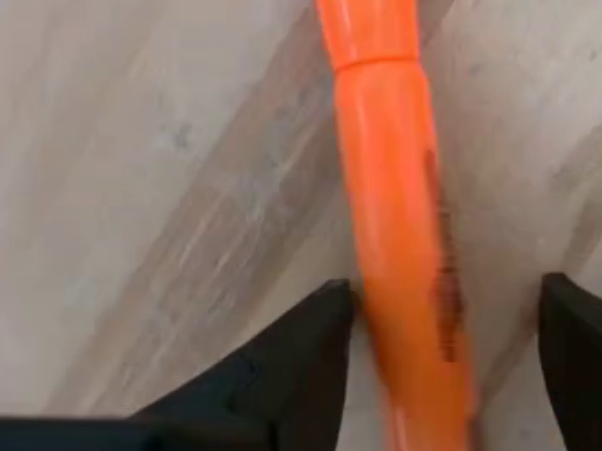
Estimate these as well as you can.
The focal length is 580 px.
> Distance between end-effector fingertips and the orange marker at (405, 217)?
About 2.9 centimetres.
